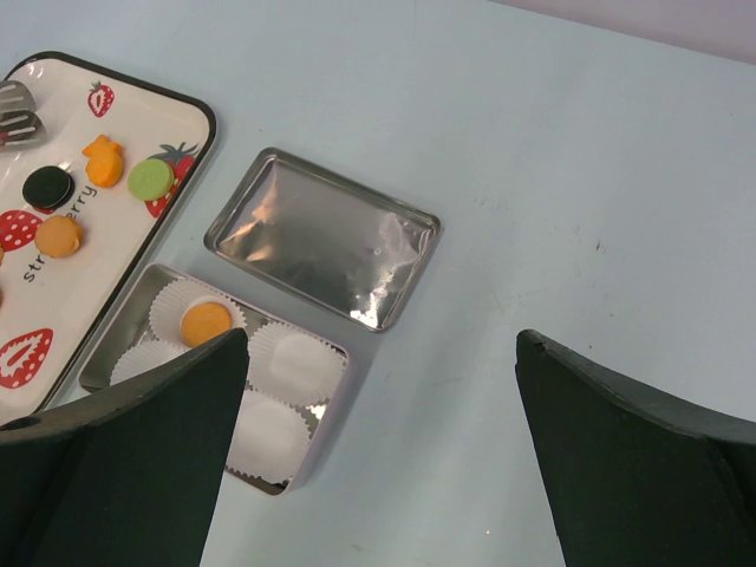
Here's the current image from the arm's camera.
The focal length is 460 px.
From which side should air be blown at the green disc at pixel x=150, y=177 to move it toward the photo's middle, right or left? left
If the photo were flipped horizontally, which side would the strawberry tray at pixel x=56, y=300 be on, right or left? right
